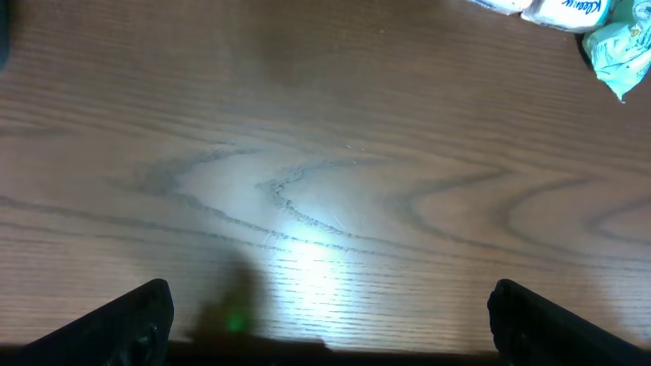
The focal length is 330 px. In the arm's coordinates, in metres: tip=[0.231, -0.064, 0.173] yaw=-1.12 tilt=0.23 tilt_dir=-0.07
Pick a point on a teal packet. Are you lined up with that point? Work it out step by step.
Teal packet: at (615, 46)
Where the gripper would land: (300, 169)
Offset right in the picture ≈ 0.238 m
Offset up in the picture ≈ 0.096 m
Picture right, in the arm's axes = (cos(yaw), sin(yaw)) = (cos(-1.12), sin(-1.12)) = (0.436, -0.900)
Picture up, in the arm's axes = (-sin(yaw), cos(yaw)) = (0.900, 0.436)
Move = offset right * picture right + offset up * picture up = 0.238 * (0.436, -0.900) + 0.096 * (0.900, 0.436) = (0.190, -0.172) m
New position = tip + move = (0.231, -0.064) + (0.190, -0.172) = (0.421, -0.236) m
Length of the move = sqrt(0.190^2 + (-0.172)^2) = 0.256 m
Lined up (within 0.02 m)? 0.256 >= 0.02, so no
